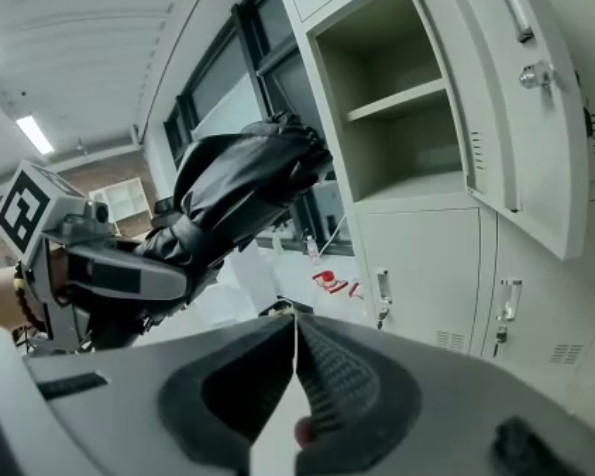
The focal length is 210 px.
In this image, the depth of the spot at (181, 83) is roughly 2.150 metres.
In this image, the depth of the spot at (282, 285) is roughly 1.701 metres.
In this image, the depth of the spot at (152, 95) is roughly 2.180 metres.
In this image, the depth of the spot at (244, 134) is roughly 0.165 metres.
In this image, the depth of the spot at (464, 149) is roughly 0.285 metres.
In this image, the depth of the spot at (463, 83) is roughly 0.225 metres.
